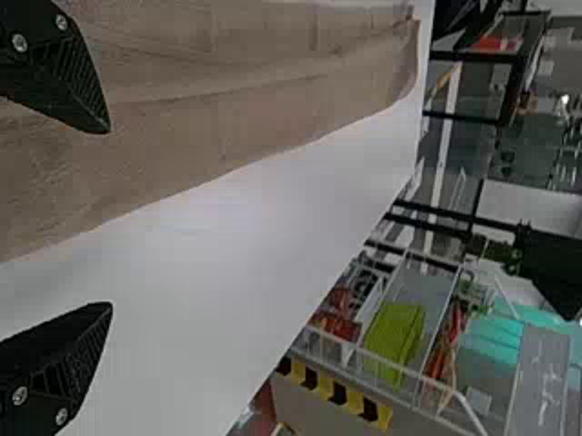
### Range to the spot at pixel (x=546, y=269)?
2.16 meters.

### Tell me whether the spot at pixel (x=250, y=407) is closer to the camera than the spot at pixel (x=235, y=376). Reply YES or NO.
NO.

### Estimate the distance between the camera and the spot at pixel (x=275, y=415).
2.97 meters.

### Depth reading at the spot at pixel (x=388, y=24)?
0.70 meters.

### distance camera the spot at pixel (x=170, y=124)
0.34 meters.

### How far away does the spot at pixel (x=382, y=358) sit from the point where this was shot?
1.70 meters.

